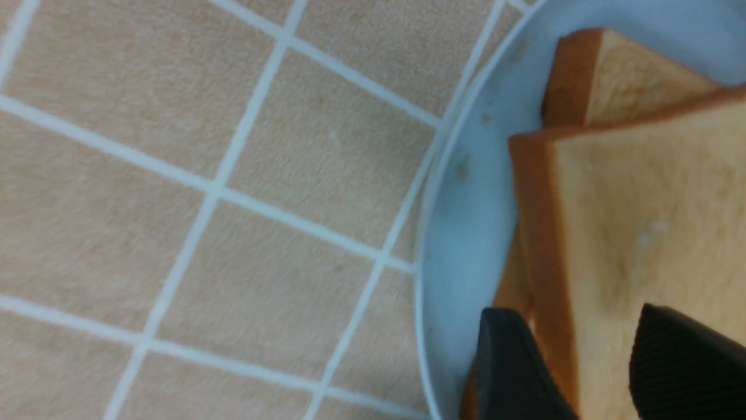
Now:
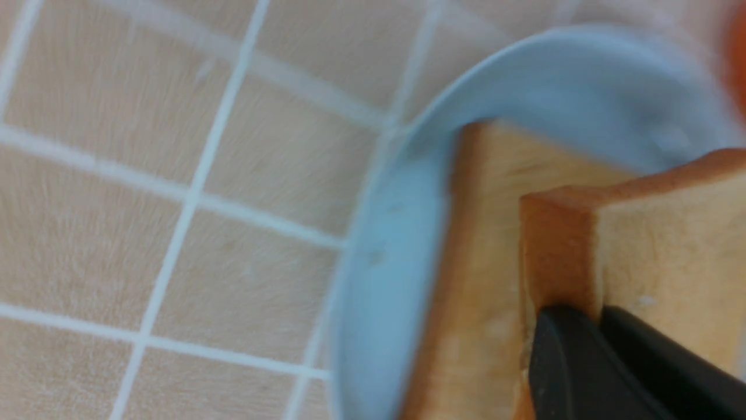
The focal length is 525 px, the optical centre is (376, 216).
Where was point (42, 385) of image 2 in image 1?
[102, 222]
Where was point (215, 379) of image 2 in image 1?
[288, 249]
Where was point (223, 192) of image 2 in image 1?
[321, 33]
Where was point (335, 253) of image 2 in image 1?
[431, 131]
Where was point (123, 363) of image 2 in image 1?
[193, 213]
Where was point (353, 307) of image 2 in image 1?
[445, 193]
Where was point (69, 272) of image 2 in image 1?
[144, 97]
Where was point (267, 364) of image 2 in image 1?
[343, 243]
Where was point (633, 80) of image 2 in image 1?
out of view
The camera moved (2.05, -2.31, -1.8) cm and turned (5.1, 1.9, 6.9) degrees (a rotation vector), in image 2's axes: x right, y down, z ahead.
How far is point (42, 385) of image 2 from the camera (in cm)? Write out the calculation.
In image 1: (102, 222)
Lens distortion: small
Corrected for the turn = (102, 222) rotated by (-5.1, -1.9, -6.9) degrees = (83, 304)
Parallax in y = 304 − 385 = -81 px
Pixels from centre = 304 − 216 = 88 px
Depth = (focal length × move down − pixels from centre × move ahead) / parallax = (525 × (-2.31) − 88 × (-1.8)) / (-81) = (-1212.75 − (-158.4)) / (-81) = -1054.35 / (-81) = 13.0 cm
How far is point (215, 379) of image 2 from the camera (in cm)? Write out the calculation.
In image 1: (288, 249)
Lens distortion: small
Corrected for the turn = (288, 249) rotated by (-5.1, -1.9, -6.9) degrees = (277, 308)
Parallax in y = 308 − 379 = -71 px
Pixels from centre = 308 − 216 = 92 px
Depth = (focal length × move down − pixels from centre × move ahead) / parallax = (525 × (-2.31) − 92 × (-1.8)) / (-71) = (-1212.75 − (-165.6)) / (-71) = -1047.15 / (-71) = 14.7 cm
